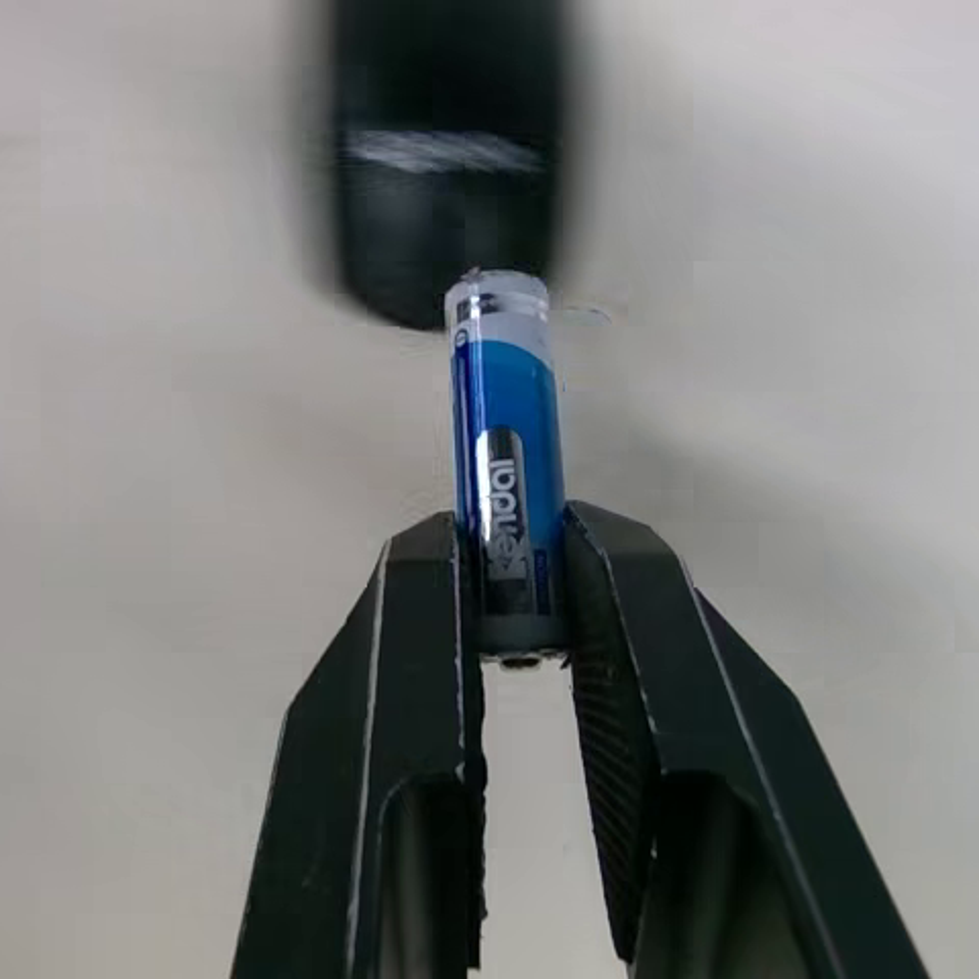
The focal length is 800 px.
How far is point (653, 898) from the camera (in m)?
0.06
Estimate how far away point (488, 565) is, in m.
0.09
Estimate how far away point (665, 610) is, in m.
0.07
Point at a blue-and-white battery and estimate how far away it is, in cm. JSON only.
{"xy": [498, 311], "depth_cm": 10.2}
